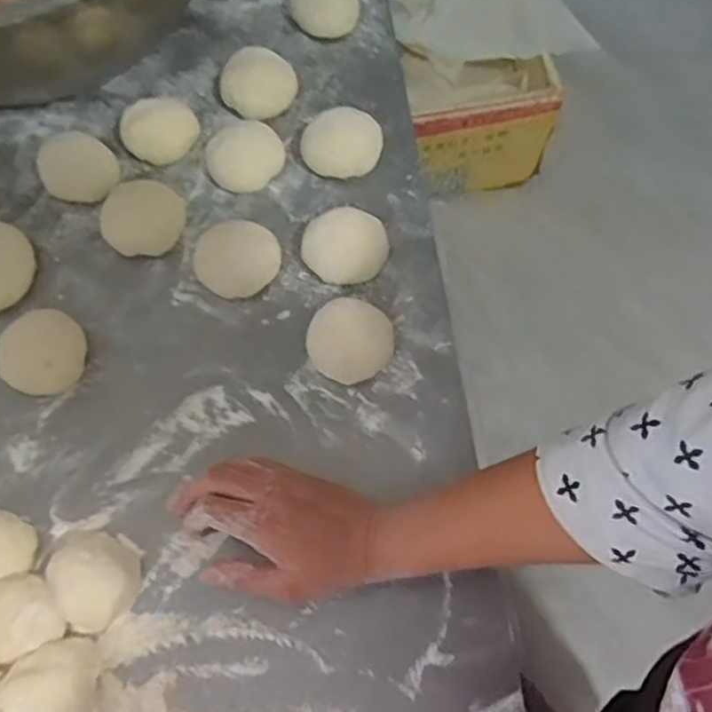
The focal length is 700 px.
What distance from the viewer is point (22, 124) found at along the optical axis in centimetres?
64.9

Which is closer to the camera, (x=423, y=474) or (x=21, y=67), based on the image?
(x=423, y=474)

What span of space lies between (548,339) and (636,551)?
1.357m

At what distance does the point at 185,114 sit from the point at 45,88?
0.134 m

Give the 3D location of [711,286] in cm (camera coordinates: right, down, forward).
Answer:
(78.7, -15.5, 156.0)

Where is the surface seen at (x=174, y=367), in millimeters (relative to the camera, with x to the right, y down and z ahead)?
(-143, 9, 554)

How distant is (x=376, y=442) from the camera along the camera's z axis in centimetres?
53.1

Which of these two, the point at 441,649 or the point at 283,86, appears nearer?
the point at 441,649

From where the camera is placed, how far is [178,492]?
1.625 feet

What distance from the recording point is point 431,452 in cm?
52.8

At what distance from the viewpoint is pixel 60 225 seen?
1.977 feet

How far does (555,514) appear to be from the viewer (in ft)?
1.253

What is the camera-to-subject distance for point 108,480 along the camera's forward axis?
0.518m

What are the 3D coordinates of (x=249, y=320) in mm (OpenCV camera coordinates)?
(-87, -29, 573)

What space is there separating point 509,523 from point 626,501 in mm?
70

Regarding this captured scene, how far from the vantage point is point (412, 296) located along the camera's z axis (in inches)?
23.02

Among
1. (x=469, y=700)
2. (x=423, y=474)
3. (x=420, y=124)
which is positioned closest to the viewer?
(x=469, y=700)

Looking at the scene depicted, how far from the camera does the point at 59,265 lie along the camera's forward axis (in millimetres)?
589

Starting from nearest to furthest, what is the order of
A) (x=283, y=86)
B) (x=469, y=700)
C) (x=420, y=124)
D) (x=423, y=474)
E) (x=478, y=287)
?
(x=469, y=700), (x=423, y=474), (x=283, y=86), (x=420, y=124), (x=478, y=287)

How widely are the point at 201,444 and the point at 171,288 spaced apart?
0.138 meters

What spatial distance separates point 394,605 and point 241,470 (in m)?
0.141

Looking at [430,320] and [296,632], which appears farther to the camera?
[430,320]

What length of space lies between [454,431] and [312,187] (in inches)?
9.85
